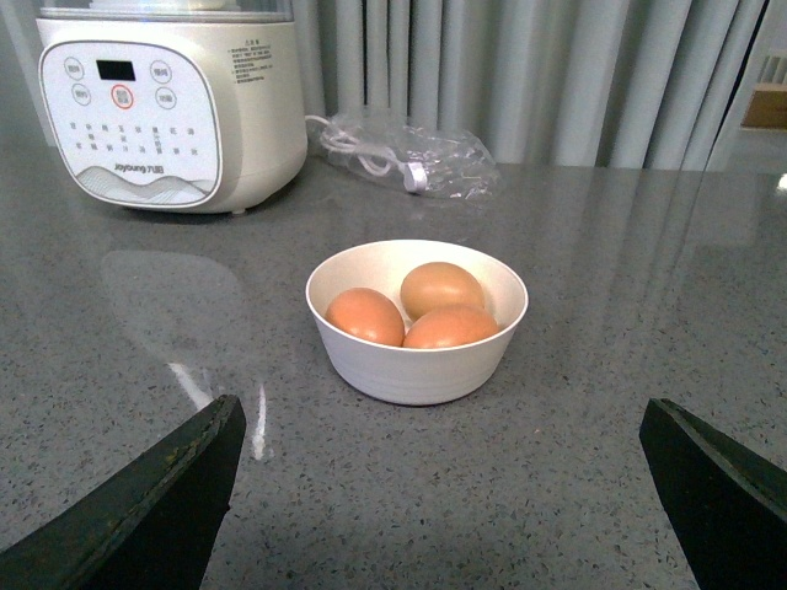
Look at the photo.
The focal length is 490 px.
Please estimate how far the white appliance lies ahead of the gripper tips along its pointing axis. [inches] 13.5 inches.
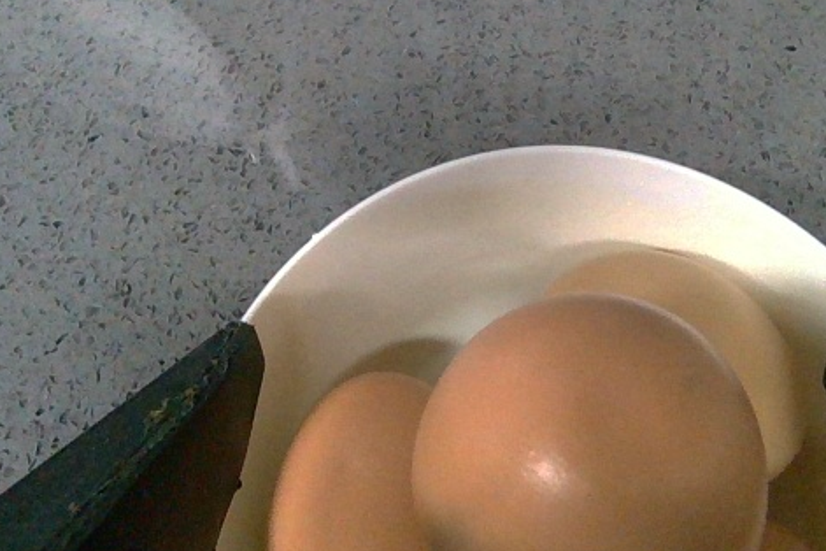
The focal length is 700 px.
Please estimate how far the white bowl at column 465, row 241 lies ahead of the gripper tips along its pointing axis. [inches] 1.5 inches.
